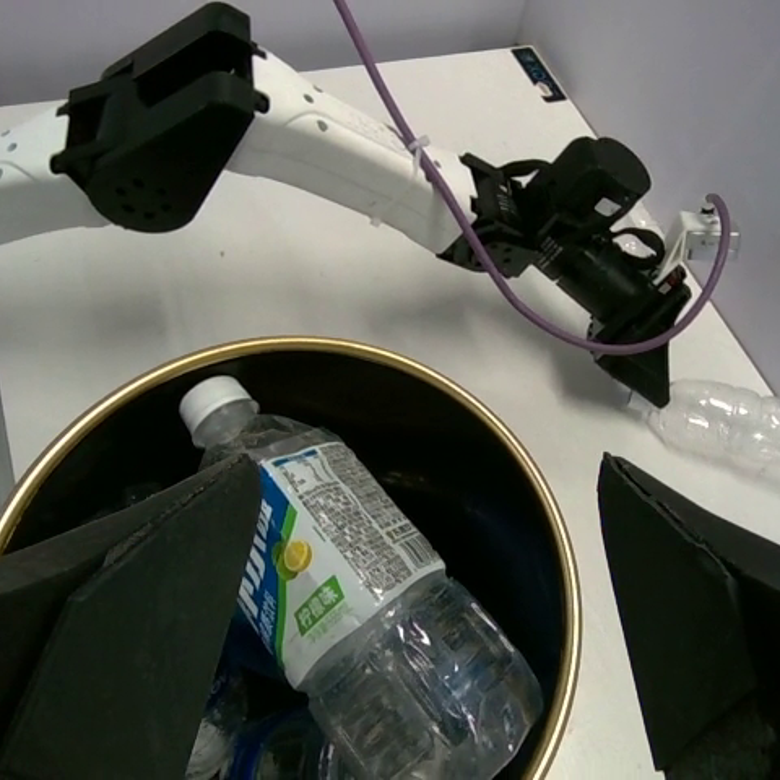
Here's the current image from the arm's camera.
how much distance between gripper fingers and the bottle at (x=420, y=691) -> I estimate 10.8 centimeters.
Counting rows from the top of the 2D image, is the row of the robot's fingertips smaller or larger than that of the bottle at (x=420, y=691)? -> The row number is smaller for the robot's fingertips.
